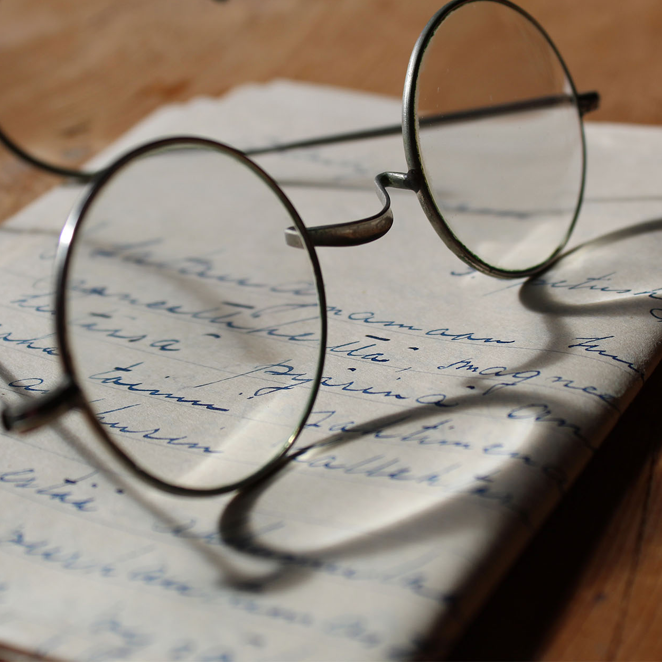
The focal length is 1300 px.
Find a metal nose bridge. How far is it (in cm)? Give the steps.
Position in the image: (359, 225)
Edges: (292, 247), (416, 185)
Apparent size = sqrt((416 - 292)^2 + (247 - 185)^2) = 139 px
True size: about 1.5 cm
Depth = focal length * true size / apparent size = 1300 * 1.5 / 139 = 14.0 cm
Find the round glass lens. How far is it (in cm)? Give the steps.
Position in the image: (193, 316)
Edges: (171, 143), (215, 488)
Apparent size = sqrt((215 - 171)^2 + (488 - 143)^2) = 348 px
True size: about 4.2 cm
Depth = focal length * true size / apparent size = 1300 * 4.2 / 348 = 15.7 cm
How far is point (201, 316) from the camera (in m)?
0.160
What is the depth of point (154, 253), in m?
0.175
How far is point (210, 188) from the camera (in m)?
0.187
